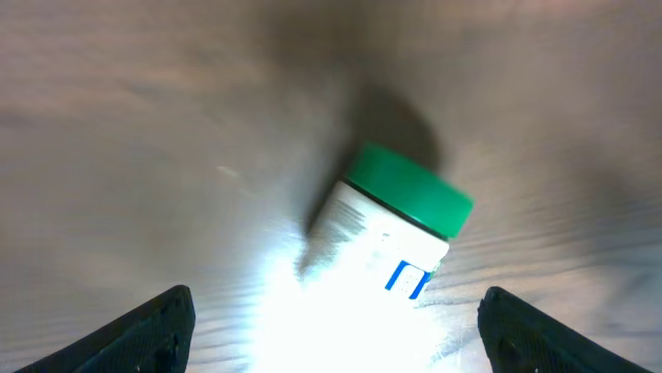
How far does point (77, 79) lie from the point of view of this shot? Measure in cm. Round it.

21 cm.

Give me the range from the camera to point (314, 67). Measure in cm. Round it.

21 cm.

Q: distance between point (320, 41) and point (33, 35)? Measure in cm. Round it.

18 cm.

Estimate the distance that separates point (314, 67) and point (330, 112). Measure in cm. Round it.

3 cm.

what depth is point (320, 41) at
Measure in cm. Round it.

21 cm.

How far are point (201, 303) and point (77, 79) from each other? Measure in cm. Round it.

16 cm.

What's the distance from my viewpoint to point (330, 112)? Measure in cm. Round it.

22 cm.

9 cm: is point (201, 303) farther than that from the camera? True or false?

True.

